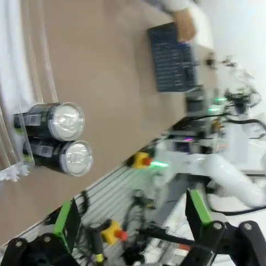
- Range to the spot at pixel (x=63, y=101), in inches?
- Approximately 17.3 in.
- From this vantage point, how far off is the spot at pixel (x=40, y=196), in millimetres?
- 383 mm from the camera.
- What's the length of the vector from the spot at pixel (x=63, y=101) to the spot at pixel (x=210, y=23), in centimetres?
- Just about 428.9 cm.
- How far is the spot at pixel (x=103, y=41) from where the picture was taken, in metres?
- Estimated at 0.544 m.
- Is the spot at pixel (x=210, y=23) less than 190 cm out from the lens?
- nope
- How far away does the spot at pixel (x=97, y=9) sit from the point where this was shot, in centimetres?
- Maybe 51.9 cm.
